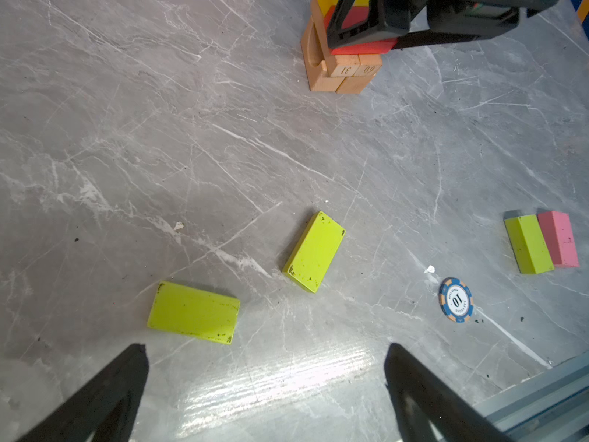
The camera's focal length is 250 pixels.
Tell me if the tool tip is pointed at the lime green block at x=190, y=312 with no more than 4 centimetres of miss.
Options: Yes | No
No
Compute the lateral displacement of the pink block at x=556, y=226 from the center of the fingertips.
Options: left 34.6 centimetres | right 34.6 centimetres
right 34.6 centimetres
What distance along the pointing axis separates the jaws from the lime green block at x=190, y=312?
Options: 6.9 centimetres | 12.5 centimetres
6.9 centimetres
What's the forward offset of the pink block at x=556, y=226 from the fingertips along the tool axis?
Options: 19.1 centimetres | 40.8 centimetres | 87.0 centimetres | 9.0 centimetres
19.1 centimetres
